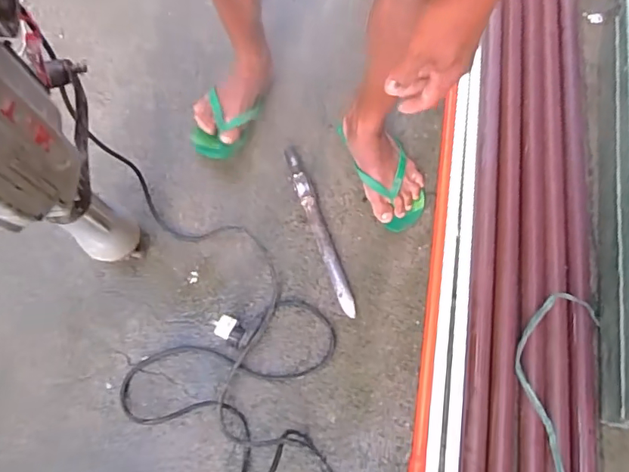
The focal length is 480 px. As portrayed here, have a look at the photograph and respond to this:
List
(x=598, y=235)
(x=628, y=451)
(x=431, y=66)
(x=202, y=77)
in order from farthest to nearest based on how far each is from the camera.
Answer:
(x=202, y=77) > (x=598, y=235) > (x=628, y=451) > (x=431, y=66)

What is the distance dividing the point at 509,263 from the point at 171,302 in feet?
1.936

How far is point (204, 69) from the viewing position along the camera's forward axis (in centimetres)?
99.1

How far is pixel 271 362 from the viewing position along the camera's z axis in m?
0.829

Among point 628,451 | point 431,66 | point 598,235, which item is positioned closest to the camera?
point 431,66

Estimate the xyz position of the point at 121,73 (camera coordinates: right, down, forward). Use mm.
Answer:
(-396, -332, 994)

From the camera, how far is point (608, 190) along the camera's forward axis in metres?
0.859

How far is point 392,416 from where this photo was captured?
0.794 metres

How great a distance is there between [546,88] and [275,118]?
523mm

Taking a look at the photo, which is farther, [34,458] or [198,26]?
[198,26]

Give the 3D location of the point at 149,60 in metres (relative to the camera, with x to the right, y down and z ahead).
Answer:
(-0.345, -0.367, 1.012)

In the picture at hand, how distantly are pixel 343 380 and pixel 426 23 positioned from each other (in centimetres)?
56.9

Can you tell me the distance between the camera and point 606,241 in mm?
795

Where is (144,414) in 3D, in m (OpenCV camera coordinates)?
(-0.279, 0.293, 0.797)

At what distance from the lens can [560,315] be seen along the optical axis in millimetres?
783

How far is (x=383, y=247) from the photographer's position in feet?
2.897

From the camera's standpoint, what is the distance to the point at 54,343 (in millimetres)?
840

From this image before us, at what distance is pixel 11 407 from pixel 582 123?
1.116 meters

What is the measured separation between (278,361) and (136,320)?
26.0 cm

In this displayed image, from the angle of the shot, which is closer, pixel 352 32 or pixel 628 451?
pixel 628 451

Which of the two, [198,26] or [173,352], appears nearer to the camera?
[173,352]

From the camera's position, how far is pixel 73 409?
802mm

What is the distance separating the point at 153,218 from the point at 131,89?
0.952 feet
